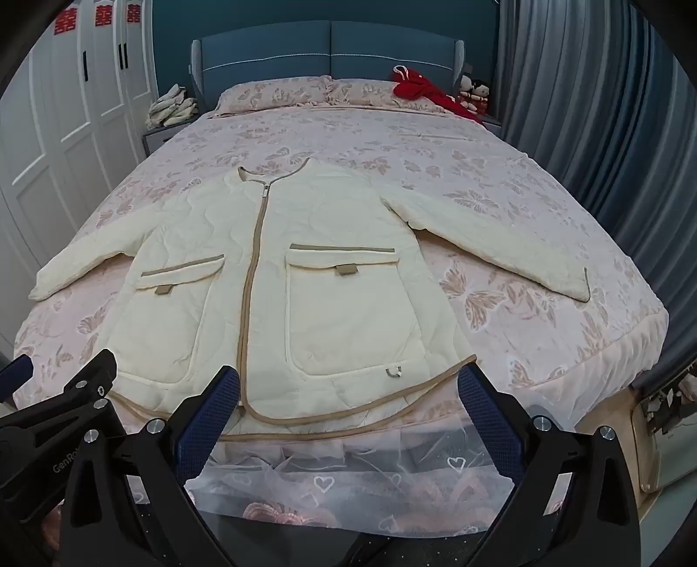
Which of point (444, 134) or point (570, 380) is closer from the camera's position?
point (570, 380)

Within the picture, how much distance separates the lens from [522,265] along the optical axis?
0.410 meters

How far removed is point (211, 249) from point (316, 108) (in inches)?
47.92

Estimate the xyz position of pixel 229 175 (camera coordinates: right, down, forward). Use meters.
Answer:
(-0.292, -0.283, 0.565)

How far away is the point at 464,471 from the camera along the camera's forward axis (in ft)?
0.739

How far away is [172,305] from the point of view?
0.314 metres

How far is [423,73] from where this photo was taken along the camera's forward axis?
4.588 ft

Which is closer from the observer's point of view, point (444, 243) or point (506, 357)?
point (506, 357)

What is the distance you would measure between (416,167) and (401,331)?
0.571 meters

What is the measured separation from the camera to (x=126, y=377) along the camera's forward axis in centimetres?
24.0

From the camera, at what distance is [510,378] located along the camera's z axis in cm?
29.7

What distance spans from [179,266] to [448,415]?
1.459ft

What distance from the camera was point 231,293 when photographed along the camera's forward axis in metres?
0.340

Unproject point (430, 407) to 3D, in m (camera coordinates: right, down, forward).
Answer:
(0.091, 0.130, 0.279)

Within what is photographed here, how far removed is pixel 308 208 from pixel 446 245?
0.260 meters

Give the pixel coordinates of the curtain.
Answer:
[588, 109]

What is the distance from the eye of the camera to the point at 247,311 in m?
0.323

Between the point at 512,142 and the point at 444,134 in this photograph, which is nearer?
the point at 444,134
